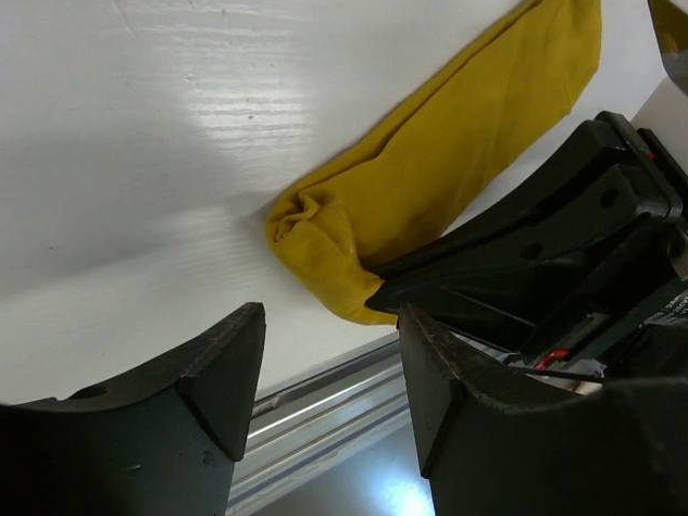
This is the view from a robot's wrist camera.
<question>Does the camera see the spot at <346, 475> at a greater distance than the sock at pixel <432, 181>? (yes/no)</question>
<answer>Yes.</answer>
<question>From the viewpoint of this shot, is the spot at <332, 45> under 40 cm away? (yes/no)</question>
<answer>Yes.</answer>
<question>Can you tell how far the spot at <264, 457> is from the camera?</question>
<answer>28.2 cm.</answer>
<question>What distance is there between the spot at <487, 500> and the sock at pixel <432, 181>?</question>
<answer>17.6 cm.</answer>
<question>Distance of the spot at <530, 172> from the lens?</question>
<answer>29.4 cm.</answer>
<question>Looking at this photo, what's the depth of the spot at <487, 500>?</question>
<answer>6.8 cm.</answer>
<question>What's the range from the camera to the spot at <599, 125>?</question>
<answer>16.3 cm.</answer>
